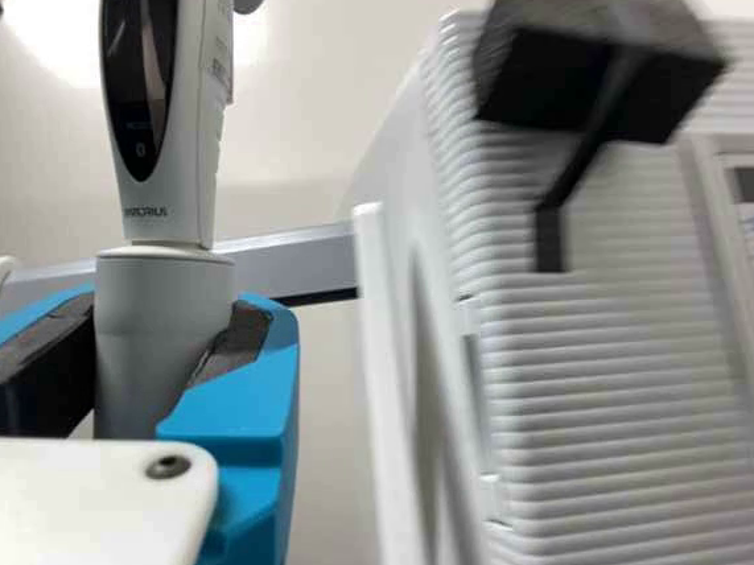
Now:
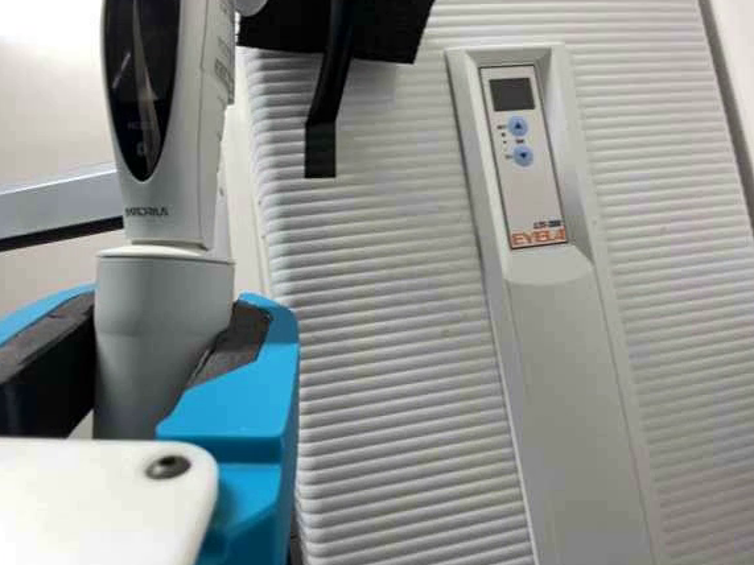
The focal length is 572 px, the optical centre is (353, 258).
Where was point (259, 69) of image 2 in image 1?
[480, 145]
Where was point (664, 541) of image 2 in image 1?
out of view
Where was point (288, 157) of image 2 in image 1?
[511, 248]
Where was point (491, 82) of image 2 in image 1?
[732, 170]
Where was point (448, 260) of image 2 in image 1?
[697, 380]
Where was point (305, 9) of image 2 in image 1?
[561, 85]
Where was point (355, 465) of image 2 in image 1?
out of view
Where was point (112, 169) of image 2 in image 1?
[270, 243]
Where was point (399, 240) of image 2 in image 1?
[639, 353]
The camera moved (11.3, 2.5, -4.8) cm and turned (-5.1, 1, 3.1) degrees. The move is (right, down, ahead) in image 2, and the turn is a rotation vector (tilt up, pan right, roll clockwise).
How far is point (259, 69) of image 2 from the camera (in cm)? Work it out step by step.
Match in image 1: (480, 145)
Lens distortion: small
Without the rotation = (480, 145) rotated by (5.1, -1, -3.1) degrees = (464, 85)
Disparity in x = 464 - 259 = 205 px
Pixels from centre = 464 - 353 = 111 px
Depth = (focal length * move right - pixels from centre * move ahead) / disparity = (572 * 11.3 - 111 * (-4.8)) / 205 = (6463.6 - (-532.8)) / 205 = 6996.4 / 205 = 34.1 cm
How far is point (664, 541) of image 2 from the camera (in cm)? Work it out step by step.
Match in image 1: out of view, so can't triangulate
Depth by eye ≈ 34.7 cm
